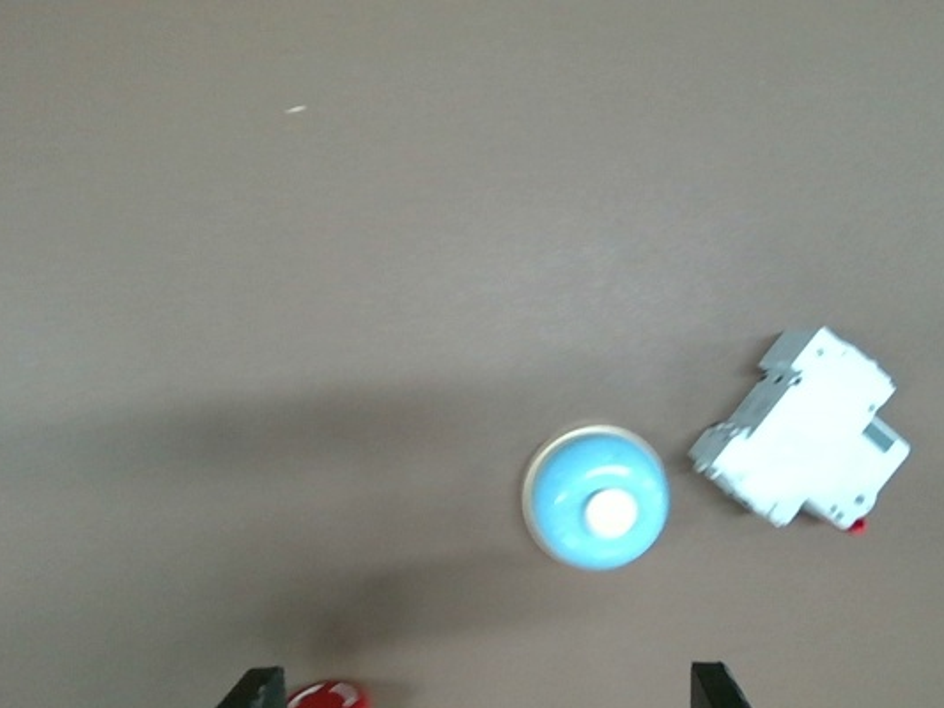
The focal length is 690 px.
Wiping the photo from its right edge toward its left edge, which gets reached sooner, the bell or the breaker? The breaker
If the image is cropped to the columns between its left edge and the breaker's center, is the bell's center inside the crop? Yes
